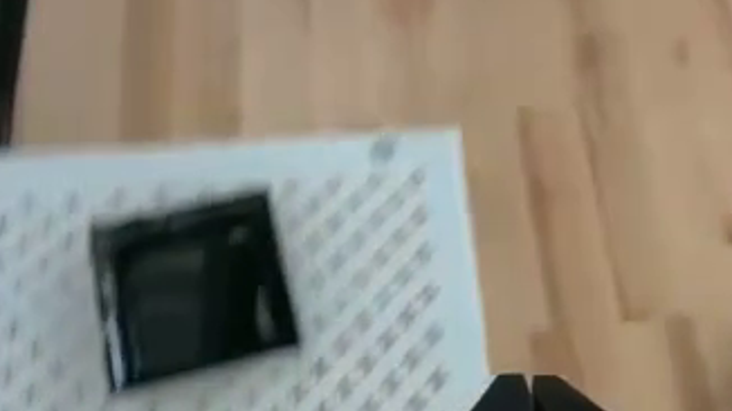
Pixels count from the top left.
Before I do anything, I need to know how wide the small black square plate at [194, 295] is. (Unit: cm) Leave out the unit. 6.0
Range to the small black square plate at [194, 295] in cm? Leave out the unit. 24.9
